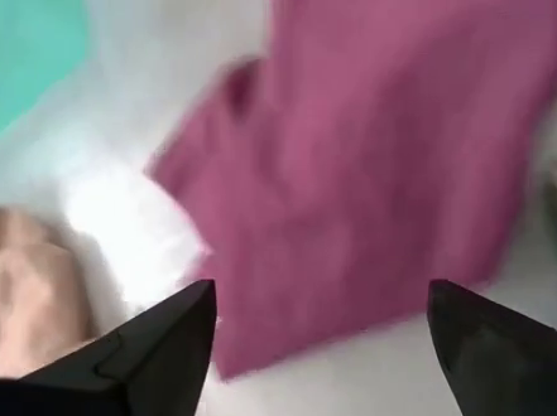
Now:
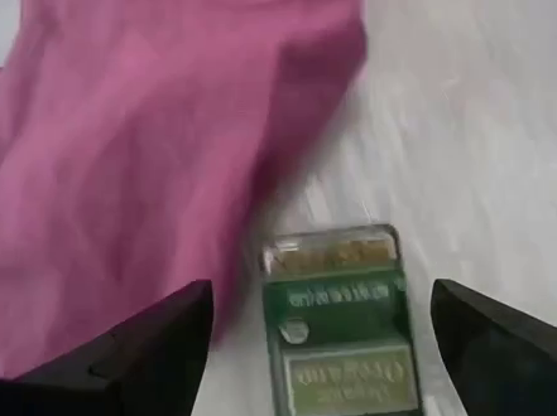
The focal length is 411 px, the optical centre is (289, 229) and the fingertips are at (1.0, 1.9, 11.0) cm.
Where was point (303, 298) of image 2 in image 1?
out of view
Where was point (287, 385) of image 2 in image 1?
out of view
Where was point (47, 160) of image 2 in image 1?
[328, 125]
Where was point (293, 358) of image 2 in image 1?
out of view
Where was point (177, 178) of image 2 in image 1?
[453, 115]
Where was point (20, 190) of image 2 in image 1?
[309, 155]
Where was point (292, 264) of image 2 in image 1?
out of view
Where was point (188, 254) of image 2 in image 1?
[467, 192]
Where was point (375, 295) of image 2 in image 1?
out of view
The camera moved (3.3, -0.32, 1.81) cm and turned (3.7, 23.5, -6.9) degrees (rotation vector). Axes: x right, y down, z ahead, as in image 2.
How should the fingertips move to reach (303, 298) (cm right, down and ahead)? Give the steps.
Same point in image 1: out of view, so can't triangulate
Estimated depth: about 11.4 cm
Right of the camera = (x - centre x) * depth / focal length = (303 - 289) * 11.4 / 411 = 0.4 cm
Down from the camera = (y - centre y) * depth / focal length = (298 - 229) * 11.4 / 411 = 1.9 cm
From the fingertips = (right, down, depth) - fingertips = (0.4, 1.9, 11.4) - (1.0, 1.9, 11.0) = (-0.6, 0.0, 0.4) cm
Is that point where the fingertips would close? yes
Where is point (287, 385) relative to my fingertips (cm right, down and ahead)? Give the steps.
Same point in image 1: out of view, so can't triangulate
Estimated depth: about 11.3 cm
Right of the camera = (x - centre x) * depth / focal length = (287 - 289) * 11.3 / 411 = -0.1 cm
Down from the camera = (y - centre y) * depth / focal length = (385 - 229) * 11.3 / 411 = 4.3 cm
From the fingertips = (right, down, depth) - fingertips = (-0.1, 4.3, 11.3) - (1.0, 1.9, 11.0) = (-1.1, 2.4, 0.3) cm
Is that point where the fingertips would close? no
